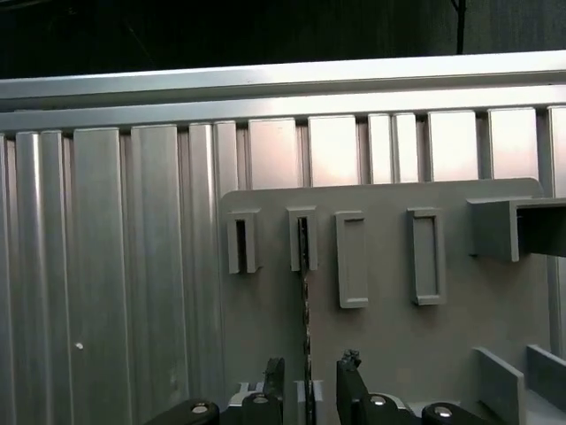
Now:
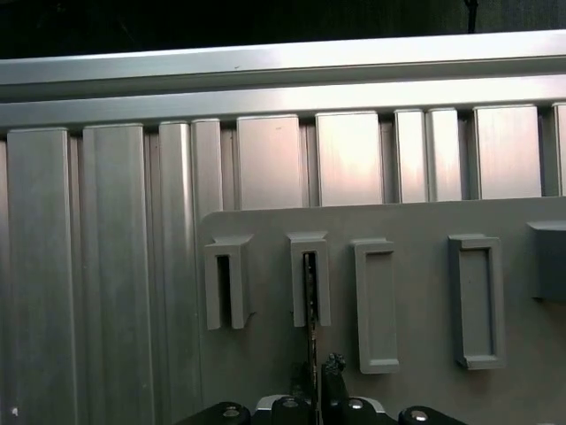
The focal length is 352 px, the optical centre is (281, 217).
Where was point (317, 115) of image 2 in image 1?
[309, 118]
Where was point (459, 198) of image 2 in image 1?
[416, 180]
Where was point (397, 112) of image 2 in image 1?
[370, 115]
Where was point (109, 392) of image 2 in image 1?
[152, 328]
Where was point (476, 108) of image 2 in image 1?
[429, 113]
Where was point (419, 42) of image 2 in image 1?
[386, 63]
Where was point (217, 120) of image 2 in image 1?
[233, 122]
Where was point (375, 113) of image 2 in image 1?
[353, 117]
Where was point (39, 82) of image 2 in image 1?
[97, 93]
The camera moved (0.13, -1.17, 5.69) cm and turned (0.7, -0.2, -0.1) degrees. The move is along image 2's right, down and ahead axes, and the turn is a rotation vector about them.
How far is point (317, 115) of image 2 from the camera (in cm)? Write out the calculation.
In image 1: (309, 118)
Lens distortion: small
With the camera's turn undone = (309, 118) rotated by (-0.7, 0.2, 0.1) degrees = (310, 123)
Parallax in y = 123 − 115 = 8 px, too small to triangulate
Depth ≈ 17.3 cm
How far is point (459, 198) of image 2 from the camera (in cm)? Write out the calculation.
In image 1: (416, 180)
Lens distortion: small
With the camera's turn undone = (416, 180) rotated by (-0.7, 0.2, 0.1) degrees = (417, 185)
Parallax in x = 417 − 459 = -42 px
Pixels from centre = 417 − 281 = 136 px
Depth = (focal length × move right − pixels from centre × move ahead) / parallax = (352 × 0.13 − 136 × 5.69) / (-42) = (45.76 − 773.84) / (-42) = -728.08 / (-42) = 17.3 cm
